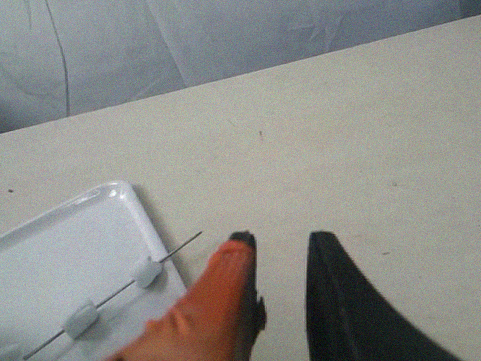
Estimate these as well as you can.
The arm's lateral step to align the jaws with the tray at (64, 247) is 20 cm left.
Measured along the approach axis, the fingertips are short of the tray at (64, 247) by 29 cm.
